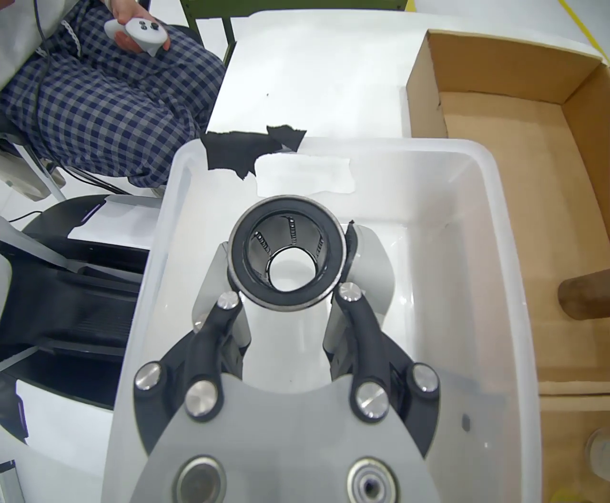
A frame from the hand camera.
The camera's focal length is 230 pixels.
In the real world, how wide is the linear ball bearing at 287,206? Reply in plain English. Approximately 53 millimeters.
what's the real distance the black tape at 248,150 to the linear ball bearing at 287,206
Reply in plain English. They're about 60 millimeters apart.
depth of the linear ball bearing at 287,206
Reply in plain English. It's 111 millimeters away.
